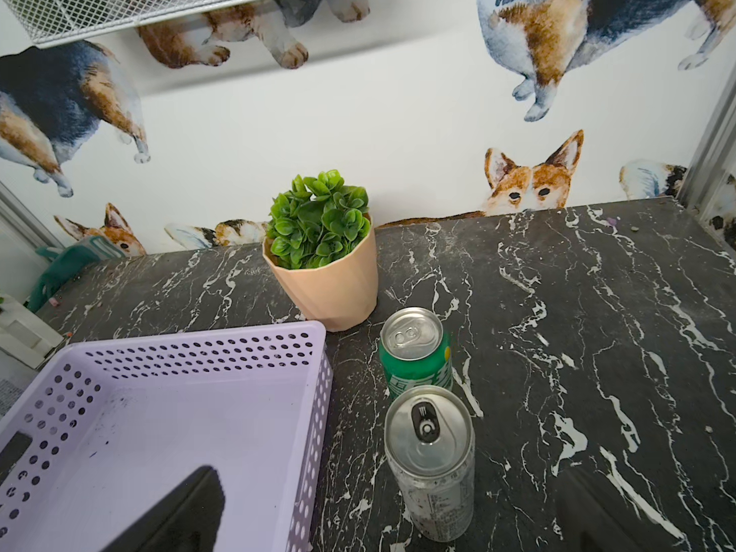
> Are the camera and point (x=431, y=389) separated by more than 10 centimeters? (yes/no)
yes
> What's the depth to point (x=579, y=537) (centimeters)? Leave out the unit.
8.4
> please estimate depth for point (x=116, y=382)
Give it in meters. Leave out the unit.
0.482
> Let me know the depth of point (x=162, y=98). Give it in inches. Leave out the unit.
22.0
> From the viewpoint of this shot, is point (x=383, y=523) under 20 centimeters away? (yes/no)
no
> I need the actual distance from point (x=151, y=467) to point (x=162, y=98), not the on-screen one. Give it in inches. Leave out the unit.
19.4
